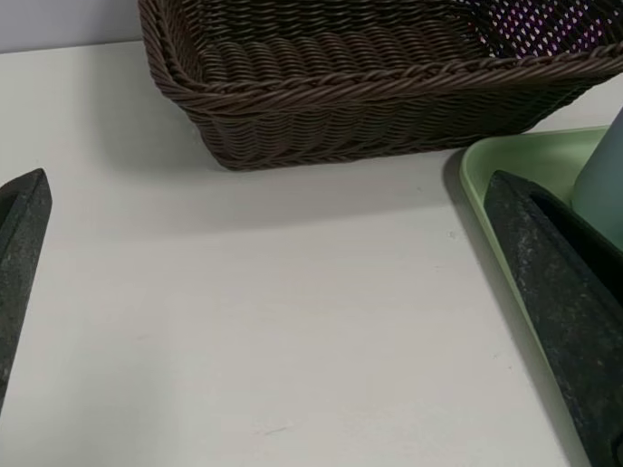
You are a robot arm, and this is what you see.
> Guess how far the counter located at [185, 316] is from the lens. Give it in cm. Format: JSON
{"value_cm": 33.2}
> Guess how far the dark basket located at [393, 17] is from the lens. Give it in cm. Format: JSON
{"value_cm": 48.9}
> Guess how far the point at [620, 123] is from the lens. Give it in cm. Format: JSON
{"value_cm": 34.1}
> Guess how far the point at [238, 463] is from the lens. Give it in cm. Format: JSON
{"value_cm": 29.0}
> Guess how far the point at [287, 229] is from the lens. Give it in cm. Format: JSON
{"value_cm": 37.4}
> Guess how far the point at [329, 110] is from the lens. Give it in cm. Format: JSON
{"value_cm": 33.9}
